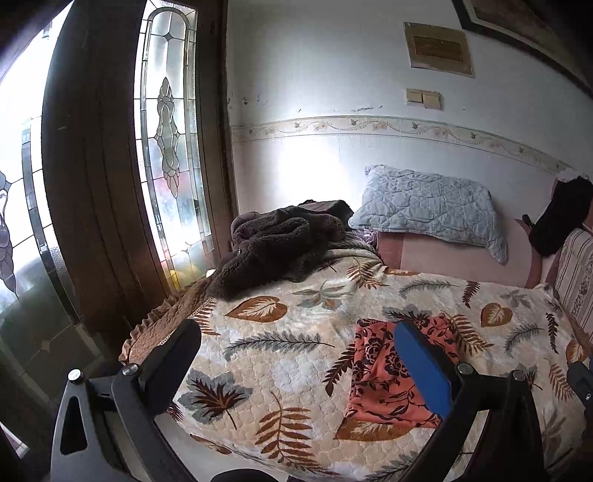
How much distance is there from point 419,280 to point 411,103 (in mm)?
810

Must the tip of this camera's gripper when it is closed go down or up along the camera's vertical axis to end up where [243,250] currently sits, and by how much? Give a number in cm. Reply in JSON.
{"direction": "up", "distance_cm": 4.8}

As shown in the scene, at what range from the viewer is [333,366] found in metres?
0.43

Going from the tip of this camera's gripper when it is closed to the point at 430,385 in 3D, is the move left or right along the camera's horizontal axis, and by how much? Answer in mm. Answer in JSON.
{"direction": "right", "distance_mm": 54}

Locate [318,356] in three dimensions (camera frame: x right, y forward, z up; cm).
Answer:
(5.1, 45.7, -21.8)

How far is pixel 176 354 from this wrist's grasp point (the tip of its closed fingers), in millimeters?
71

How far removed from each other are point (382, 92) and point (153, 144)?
1074 millimetres

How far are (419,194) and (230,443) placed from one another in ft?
3.05

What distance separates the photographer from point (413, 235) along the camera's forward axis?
775 millimetres

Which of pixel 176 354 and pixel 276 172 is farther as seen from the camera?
pixel 276 172

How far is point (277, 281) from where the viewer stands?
738mm

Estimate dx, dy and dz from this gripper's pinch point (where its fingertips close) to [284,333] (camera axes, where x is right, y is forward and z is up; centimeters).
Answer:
(-2.6, 39.7, -15.4)

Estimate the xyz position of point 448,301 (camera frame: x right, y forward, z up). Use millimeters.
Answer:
(483, 590, -146)

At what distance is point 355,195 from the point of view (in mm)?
1104

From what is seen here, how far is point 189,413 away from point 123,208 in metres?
0.77

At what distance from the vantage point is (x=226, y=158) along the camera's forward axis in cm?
117.5

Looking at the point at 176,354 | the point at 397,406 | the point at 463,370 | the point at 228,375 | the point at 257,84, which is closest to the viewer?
the point at 463,370

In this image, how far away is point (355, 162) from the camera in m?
1.03

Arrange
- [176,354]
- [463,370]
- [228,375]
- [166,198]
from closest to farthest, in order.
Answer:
[463,370] → [176,354] → [228,375] → [166,198]

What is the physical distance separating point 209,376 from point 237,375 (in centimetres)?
6.2

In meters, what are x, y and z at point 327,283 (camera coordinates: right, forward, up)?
(0.102, 0.713, -0.088)

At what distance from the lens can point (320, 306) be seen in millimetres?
616

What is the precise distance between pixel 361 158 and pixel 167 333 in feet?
3.53

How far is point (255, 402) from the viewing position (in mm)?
360

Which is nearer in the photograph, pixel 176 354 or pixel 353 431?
pixel 176 354

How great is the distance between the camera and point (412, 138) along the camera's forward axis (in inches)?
33.98

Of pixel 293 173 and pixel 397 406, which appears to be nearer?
pixel 397 406
